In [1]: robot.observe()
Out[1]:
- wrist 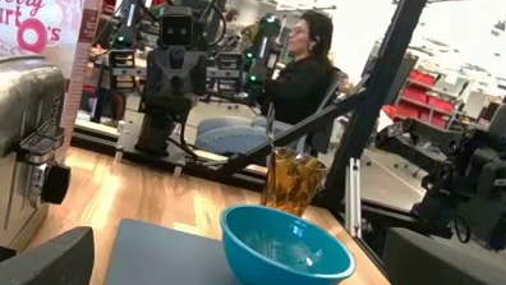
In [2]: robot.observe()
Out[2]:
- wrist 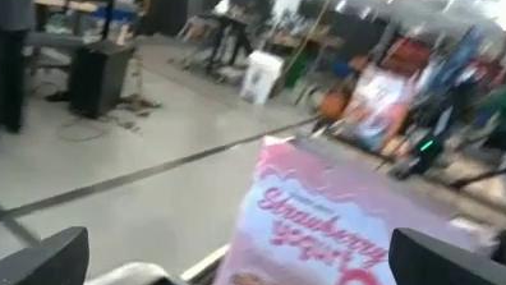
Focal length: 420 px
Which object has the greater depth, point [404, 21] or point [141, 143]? Comparing how far point [404, 21] and point [141, 143] are from the camera, the farther is point [404, 21].
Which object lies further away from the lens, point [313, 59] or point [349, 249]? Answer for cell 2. Of point [313, 59] and point [349, 249], the more remote from the camera is point [313, 59].
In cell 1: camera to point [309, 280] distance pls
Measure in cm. Along the camera's viewing axis, point [309, 280] is 39.9 centimetres out.
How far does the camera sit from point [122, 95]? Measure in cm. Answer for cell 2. The picture puts point [122, 95] at a depth of 408.2 centimetres.
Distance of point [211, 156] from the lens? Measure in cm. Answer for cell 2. The camera is separated from point [211, 156] by 361.3 centimetres.
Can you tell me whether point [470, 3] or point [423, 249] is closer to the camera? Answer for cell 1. Of point [423, 249] and point [470, 3], the one nearer the lens is point [423, 249].
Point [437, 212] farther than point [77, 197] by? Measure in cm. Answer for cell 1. Point [437, 212] sits deeper in the scene than point [77, 197], by 38.0 centimetres.
